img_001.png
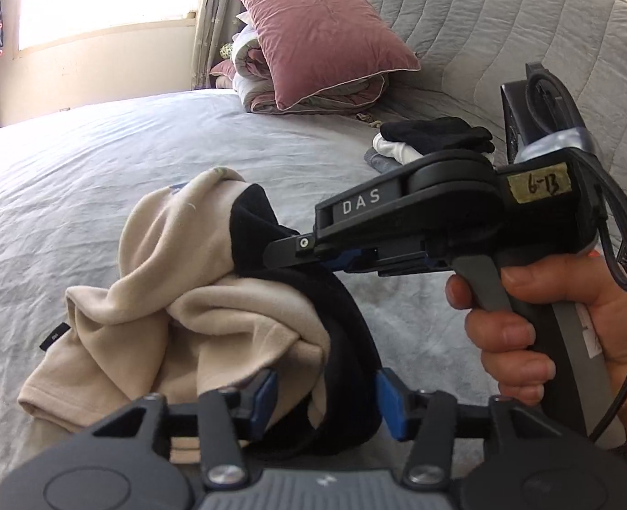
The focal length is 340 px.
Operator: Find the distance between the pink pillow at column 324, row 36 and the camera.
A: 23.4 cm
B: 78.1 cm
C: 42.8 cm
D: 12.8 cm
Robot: B
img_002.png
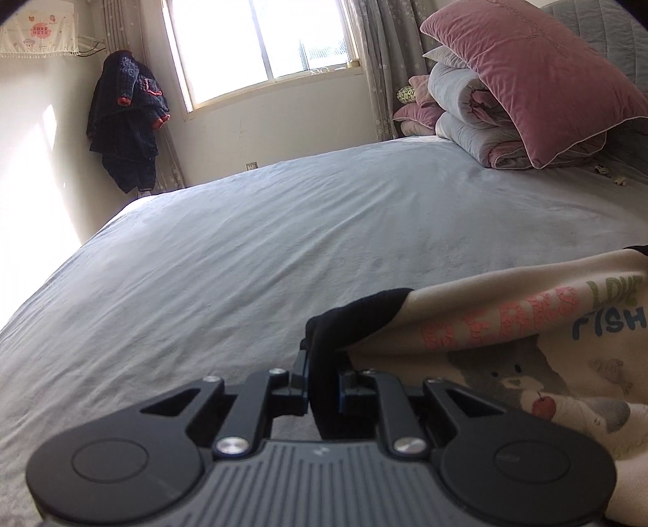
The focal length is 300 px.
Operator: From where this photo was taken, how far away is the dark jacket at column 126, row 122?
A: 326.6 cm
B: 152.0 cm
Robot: B
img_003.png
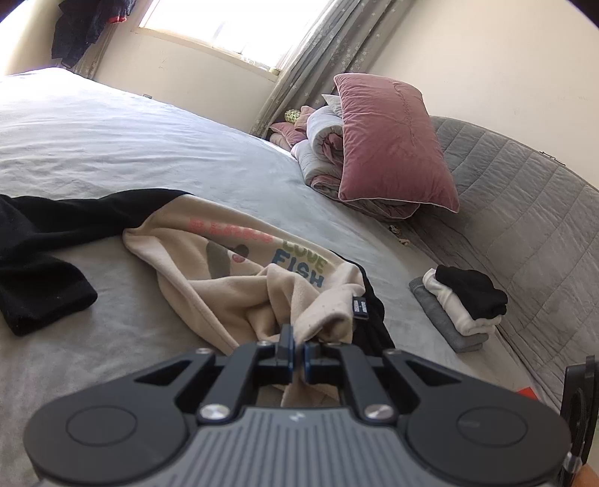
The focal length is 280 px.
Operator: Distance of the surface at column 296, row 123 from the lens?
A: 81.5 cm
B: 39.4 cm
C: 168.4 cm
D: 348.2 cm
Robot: C
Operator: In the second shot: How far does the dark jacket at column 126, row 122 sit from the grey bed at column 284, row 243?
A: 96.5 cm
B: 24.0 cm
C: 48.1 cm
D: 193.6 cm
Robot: D
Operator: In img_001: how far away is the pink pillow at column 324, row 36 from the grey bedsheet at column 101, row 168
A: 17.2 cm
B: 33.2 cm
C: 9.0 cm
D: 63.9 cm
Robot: D
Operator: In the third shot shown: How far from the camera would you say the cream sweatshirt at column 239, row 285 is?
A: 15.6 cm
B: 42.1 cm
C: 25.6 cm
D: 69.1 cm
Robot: C
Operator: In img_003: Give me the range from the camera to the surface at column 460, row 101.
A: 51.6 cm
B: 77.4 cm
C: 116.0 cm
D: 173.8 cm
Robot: C
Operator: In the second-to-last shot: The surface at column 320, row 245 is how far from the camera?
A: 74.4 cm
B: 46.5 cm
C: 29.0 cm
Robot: B
